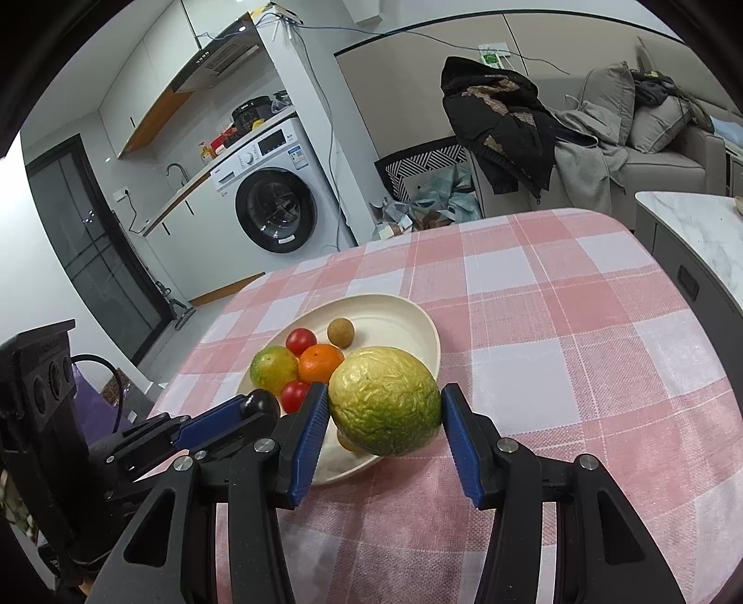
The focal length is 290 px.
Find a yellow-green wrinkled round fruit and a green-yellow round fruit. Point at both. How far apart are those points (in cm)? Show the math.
Yellow-green wrinkled round fruit: pixel (385, 397), depth ≈ 10.3 cm
Green-yellow round fruit: pixel (274, 365), depth ≈ 22.3 cm
Gap across the image ≈ 9.3 cm
Depth gap = 22.3 − 10.3 = 12.0 cm
Straight-line distance = √(gap across the image² + depth gap²) = √(9.3² + 12.0²) = 15.2 cm
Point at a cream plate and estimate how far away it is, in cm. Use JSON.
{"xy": [383, 319], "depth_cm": 27.7}
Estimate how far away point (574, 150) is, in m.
0.693
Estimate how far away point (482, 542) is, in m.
0.114
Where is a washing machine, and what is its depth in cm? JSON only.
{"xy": [287, 210], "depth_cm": 147.5}
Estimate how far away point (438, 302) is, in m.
0.282
